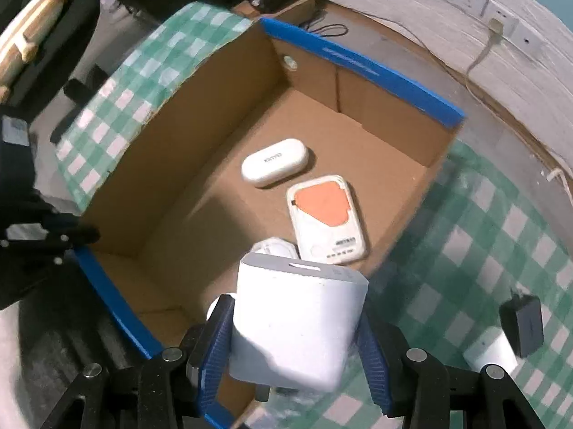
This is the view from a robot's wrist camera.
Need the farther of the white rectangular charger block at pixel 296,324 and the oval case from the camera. the oval case
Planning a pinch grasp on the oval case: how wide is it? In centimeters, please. 4.2 cm
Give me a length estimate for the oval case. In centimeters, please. 7.7 cm
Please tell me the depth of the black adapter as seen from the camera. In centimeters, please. 21.6 cm
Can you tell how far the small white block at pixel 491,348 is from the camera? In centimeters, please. 22.5 cm
